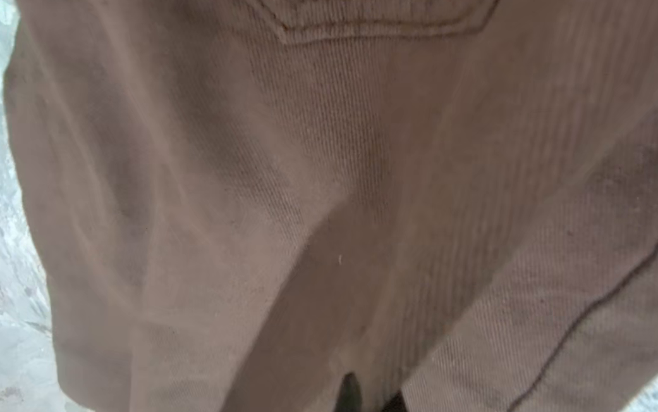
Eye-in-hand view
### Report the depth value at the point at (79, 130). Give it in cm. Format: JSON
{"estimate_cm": 15.4}

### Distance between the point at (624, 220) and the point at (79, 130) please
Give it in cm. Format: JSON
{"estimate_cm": 17.3}

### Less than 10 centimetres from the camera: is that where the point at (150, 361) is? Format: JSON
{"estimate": false}

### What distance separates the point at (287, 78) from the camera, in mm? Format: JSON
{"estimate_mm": 117}

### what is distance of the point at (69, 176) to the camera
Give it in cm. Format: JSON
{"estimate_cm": 19.4}

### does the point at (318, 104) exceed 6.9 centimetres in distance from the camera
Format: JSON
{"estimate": true}

